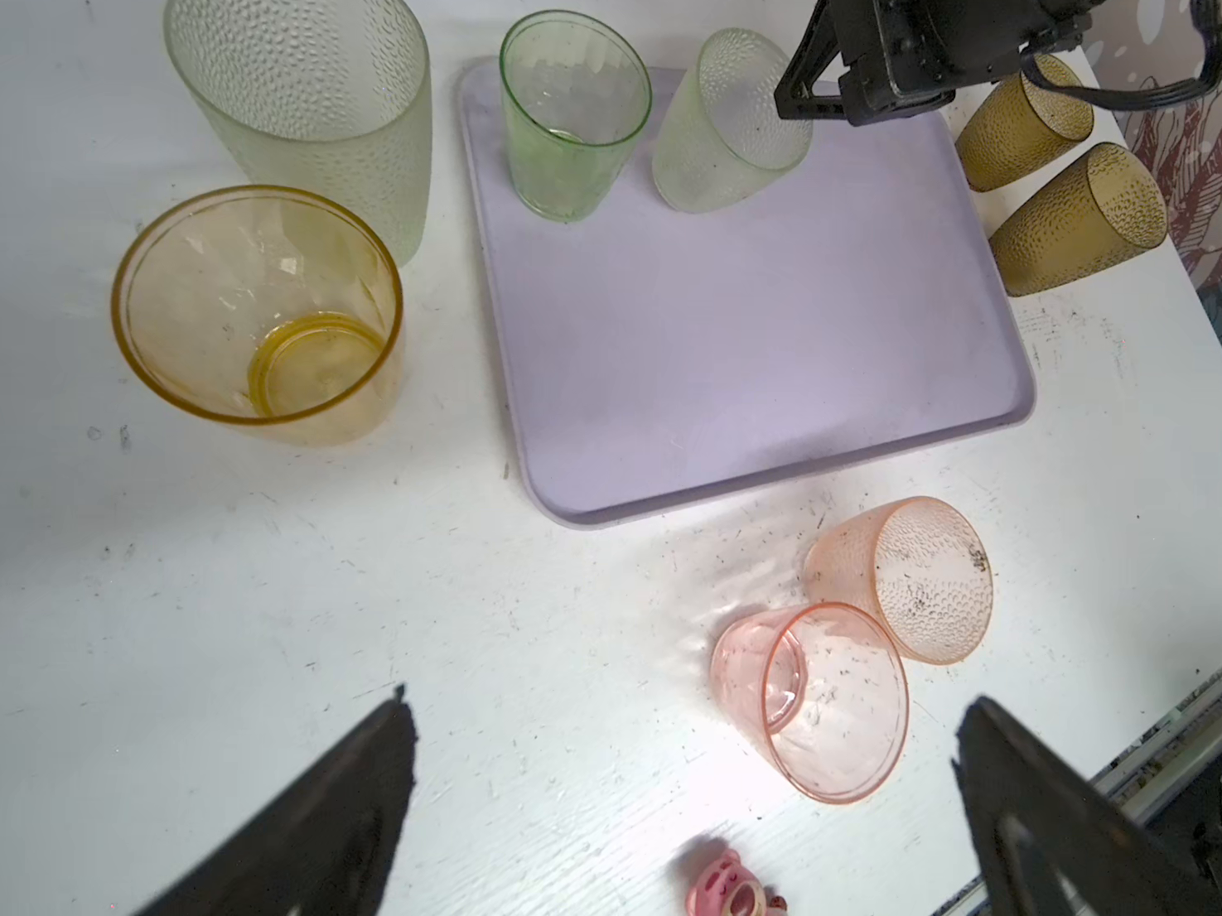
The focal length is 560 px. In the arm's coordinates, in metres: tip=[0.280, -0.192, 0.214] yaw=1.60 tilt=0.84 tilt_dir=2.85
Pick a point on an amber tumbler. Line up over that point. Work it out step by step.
Amber tumbler: pixel (258, 314)
Where the gripper would land: (538, 649)
Gap right in the image ≈ -0.135 m
Gap up in the image ≈ 0.136 m
Image right, in the arm's axes = (cos(yaw), sin(yaw)) = (cos(1.60), sin(1.60)) = (-0.029, 1.000)
Image up, in the arm's axes = (-sin(yaw), cos(yaw)) = (-1.000, -0.029)
Move = gap right * image right + gap up * image up = -0.135 * (-0.029, 1.000) + 0.136 * (-1.000, -0.029) = (-0.132, -0.139) m
Target = tip + move = (0.280, -0.192) + (-0.132, -0.139) = (0.148, -0.331) m
Length of the move = sqrt((-0.132)^2 + (-0.139)^2) = 0.192 m
Lined up already (within 0.02 m)? 0.192 >= 0.02, so no
